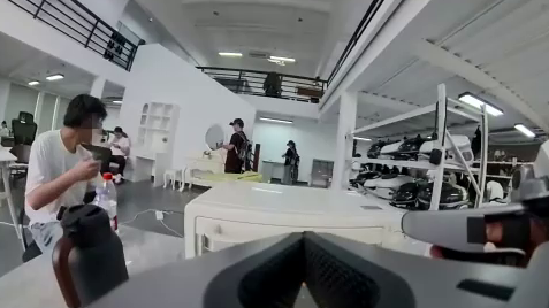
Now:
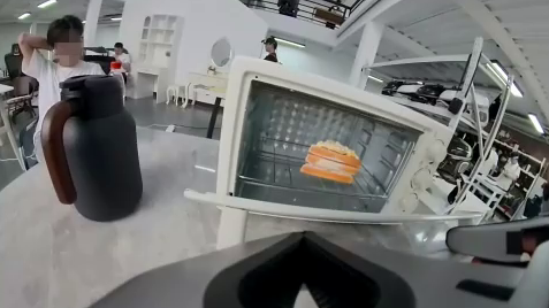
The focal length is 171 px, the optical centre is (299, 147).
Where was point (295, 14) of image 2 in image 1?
[279, 95]
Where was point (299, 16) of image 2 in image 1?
[284, 96]
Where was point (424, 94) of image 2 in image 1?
[405, 151]
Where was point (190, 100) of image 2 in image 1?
[187, 184]
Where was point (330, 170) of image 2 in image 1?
hidden
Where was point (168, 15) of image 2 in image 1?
[165, 103]
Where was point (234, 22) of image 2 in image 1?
[224, 109]
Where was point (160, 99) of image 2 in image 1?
[158, 183]
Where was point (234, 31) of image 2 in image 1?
[224, 118]
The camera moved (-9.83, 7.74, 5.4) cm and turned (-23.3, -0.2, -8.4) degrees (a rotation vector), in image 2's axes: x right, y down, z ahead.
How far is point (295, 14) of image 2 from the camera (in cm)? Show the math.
Match in image 1: (279, 95)
Lens distortion: too large to triangulate
Estimated depth ≈ 432.8 cm
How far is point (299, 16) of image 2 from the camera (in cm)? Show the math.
Match in image 1: (284, 96)
Lens distortion: too large to triangulate
Estimated depth ≈ 438.9 cm
